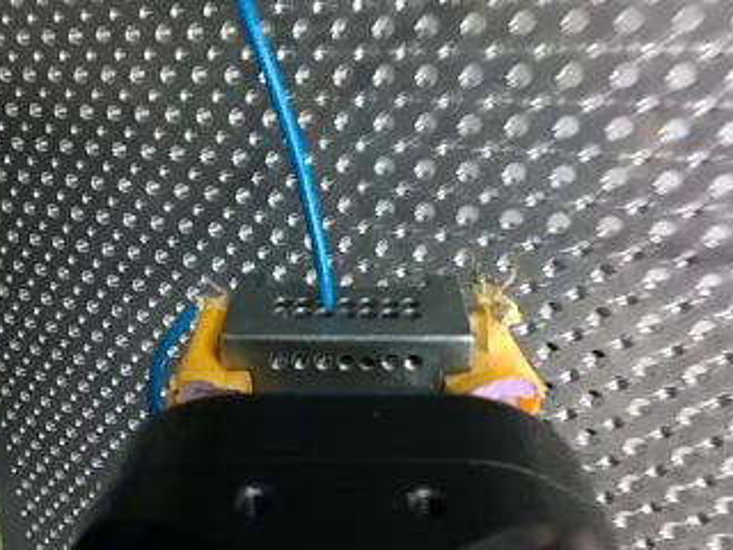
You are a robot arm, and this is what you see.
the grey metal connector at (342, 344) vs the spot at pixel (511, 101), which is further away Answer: The spot at pixel (511, 101) lies farther out.
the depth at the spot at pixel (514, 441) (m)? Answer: Roughly 0.085 m from the viewpoint.
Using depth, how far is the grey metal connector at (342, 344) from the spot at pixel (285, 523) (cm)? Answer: ~5.0 cm
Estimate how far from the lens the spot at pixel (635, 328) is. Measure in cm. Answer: Depth: 31.4 cm.
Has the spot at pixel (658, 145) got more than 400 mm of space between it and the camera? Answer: nope
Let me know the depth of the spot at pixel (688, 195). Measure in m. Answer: About 0.291 m from the camera.
